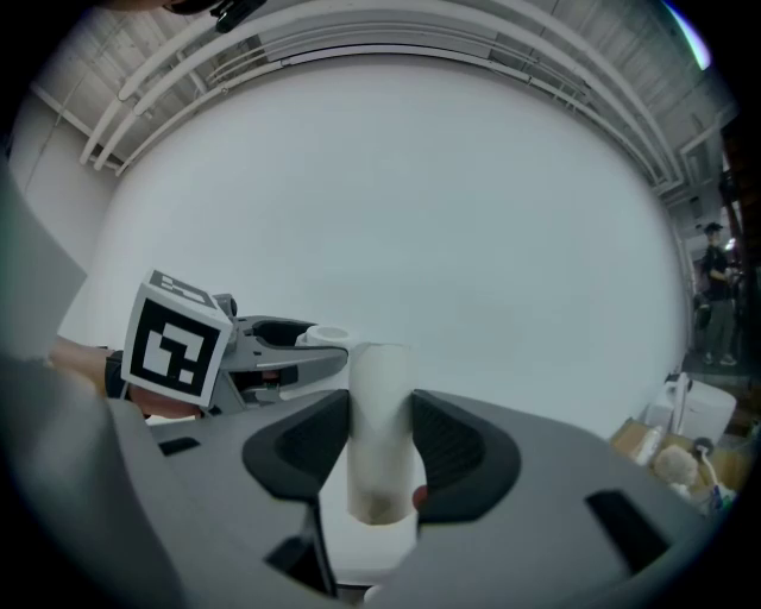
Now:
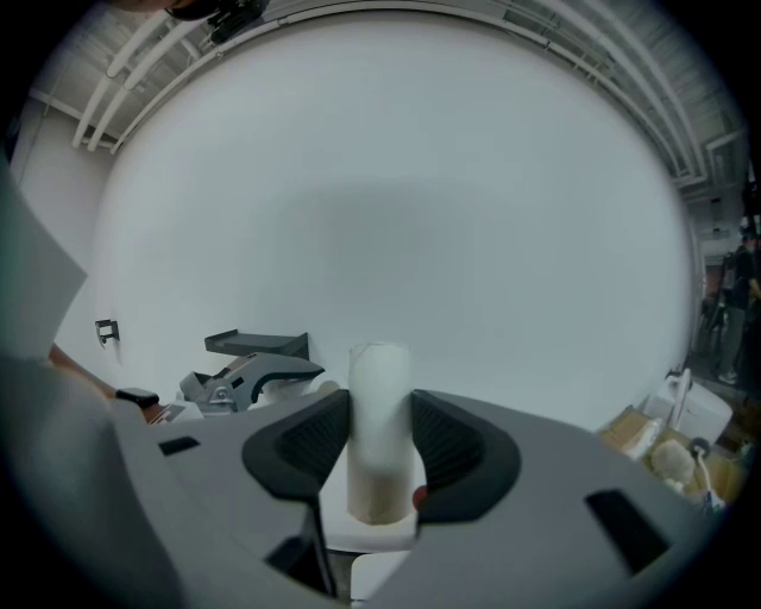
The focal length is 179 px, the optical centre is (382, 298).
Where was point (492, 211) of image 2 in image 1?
[488, 263]
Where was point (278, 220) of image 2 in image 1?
[289, 277]
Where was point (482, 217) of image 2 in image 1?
[478, 270]
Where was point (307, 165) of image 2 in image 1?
[315, 223]
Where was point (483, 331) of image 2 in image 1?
[484, 374]
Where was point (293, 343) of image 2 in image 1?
hidden
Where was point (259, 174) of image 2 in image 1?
[268, 227]
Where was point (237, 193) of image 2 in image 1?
[246, 245]
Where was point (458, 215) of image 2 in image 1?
[457, 271]
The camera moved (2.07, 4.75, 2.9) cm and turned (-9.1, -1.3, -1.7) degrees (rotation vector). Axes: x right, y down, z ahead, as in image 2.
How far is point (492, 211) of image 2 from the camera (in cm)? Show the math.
Match in image 1: (488, 263)
Lens distortion: too large to triangulate
Estimated depth ≈ 29.5 cm
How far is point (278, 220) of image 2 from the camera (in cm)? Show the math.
Match in image 1: (289, 277)
Lens distortion: too large to triangulate
Estimated depth ≈ 30.0 cm
